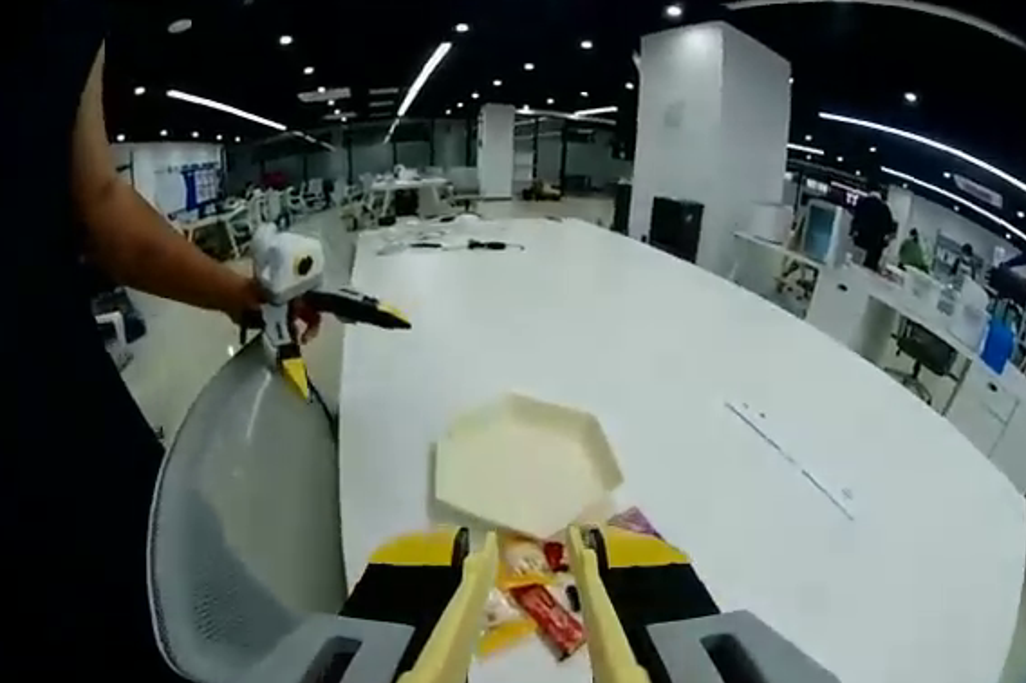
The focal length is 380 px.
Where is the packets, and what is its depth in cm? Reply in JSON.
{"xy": [539, 609], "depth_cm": 27.4}
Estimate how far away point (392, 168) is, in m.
5.885
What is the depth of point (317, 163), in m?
5.450
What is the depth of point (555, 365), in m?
0.651
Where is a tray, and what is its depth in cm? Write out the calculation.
Position in the image: (524, 461)
Edges: (433, 450), (619, 484)
Size in the image = sqrt((619 - 433)^2 + (484 - 450)^2) = 189 px
Real size: about 21.3 cm
Distance = focal length * real size / size in the image = 380 * 21.3 / 189 = 42.8 cm
